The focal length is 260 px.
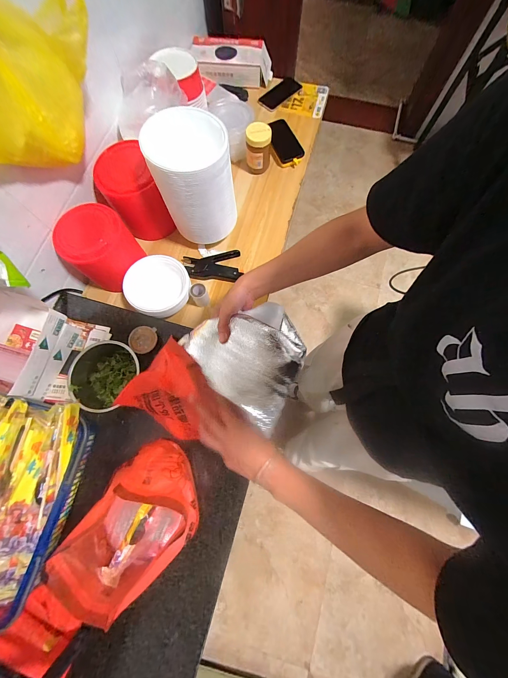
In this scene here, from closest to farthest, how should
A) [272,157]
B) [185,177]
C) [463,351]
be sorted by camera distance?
[463,351] → [185,177] → [272,157]

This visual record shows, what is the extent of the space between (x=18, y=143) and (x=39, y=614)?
833 millimetres

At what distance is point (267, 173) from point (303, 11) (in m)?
1.691

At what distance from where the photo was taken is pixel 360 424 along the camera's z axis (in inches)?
17.94

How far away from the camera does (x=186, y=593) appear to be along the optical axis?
1.608ft

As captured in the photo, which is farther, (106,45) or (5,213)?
(106,45)

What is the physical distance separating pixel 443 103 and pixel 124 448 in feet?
6.679

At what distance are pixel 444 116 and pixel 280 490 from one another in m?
1.945

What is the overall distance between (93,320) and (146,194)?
326 millimetres

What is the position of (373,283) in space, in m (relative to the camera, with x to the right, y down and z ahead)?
(0.669, -0.309, 1.444)

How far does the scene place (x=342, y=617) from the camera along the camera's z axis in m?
1.058

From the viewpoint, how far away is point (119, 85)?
2.157ft

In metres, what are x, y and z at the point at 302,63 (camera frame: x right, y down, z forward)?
(0.380, -2.132, 2.004)

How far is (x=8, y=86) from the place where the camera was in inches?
15.58

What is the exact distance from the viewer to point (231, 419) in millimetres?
382

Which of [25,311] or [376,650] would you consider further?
[376,650]

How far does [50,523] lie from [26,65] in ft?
2.581

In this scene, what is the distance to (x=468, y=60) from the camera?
116.4cm

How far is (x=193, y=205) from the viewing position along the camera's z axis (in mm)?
574

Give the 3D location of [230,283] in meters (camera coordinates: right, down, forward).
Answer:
(-0.065, -0.151, 0.708)

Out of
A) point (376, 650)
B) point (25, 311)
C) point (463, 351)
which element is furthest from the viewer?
point (376, 650)

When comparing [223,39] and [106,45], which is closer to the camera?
[106,45]

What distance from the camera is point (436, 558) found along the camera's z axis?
11.10 inches
